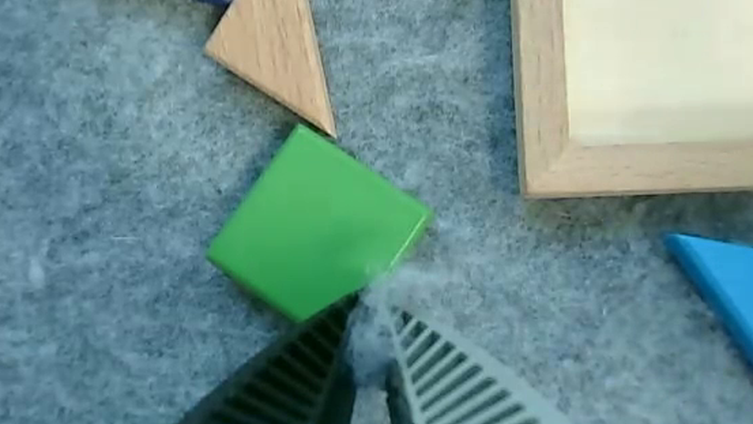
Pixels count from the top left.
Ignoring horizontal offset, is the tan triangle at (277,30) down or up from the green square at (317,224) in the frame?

Up

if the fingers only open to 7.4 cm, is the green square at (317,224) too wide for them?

No

